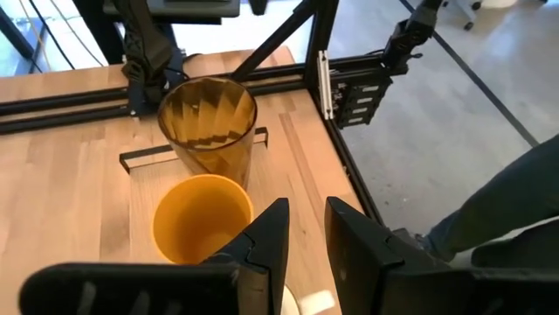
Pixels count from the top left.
Robot, how far are your fingertips from the white mug at x=311, y=301 (inches)? A rough figure will do. Use a full sentence.
=> The separation between the fingertips and the white mug at x=311, y=301 measures 16 inches.
Say how the jaws should travel, in their own frame, to arrive at the tan cup at x=203, y=218. [inches] A rough figure will do. Use a full sentence.
=> The move that takes the tool tip to the tan cup at x=203, y=218, in its own frame, is 4 inches left, 4 inches down and 6 inches forward.
